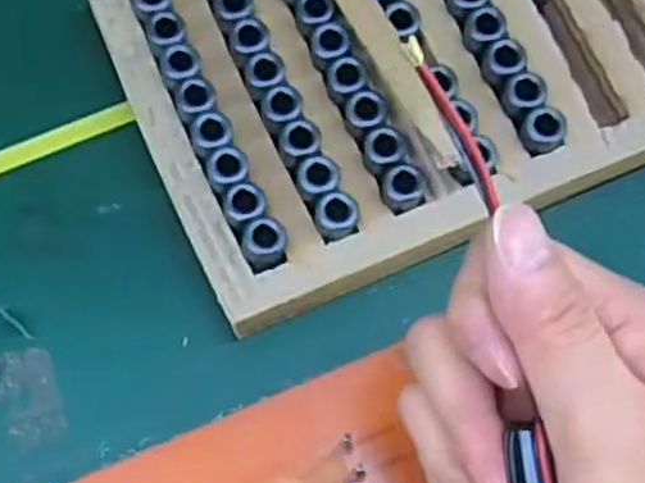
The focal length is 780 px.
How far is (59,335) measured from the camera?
0.33 metres

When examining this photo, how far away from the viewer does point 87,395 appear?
1.061 ft

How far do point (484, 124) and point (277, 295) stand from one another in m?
0.12

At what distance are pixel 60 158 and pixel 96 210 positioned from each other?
3.0 cm

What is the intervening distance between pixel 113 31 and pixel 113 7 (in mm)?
11

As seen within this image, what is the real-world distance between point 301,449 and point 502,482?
0.11 meters

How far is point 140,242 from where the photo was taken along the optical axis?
0.35 m

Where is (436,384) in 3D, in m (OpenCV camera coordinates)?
(0.034, 0.044, 0.233)

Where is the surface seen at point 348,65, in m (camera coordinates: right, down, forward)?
(0.010, -0.072, 0.351)

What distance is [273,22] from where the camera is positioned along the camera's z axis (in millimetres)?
370

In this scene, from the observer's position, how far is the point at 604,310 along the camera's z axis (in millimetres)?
214

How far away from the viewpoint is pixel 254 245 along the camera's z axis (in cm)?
31.6

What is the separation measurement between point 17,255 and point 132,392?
8.3cm

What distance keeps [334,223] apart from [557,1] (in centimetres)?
14.7

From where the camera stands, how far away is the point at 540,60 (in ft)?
1.16

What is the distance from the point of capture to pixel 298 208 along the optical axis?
0.33 metres

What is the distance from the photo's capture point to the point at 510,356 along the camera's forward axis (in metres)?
0.21

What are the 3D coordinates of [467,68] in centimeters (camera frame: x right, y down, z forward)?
(6.2, -7.1, 35.6)
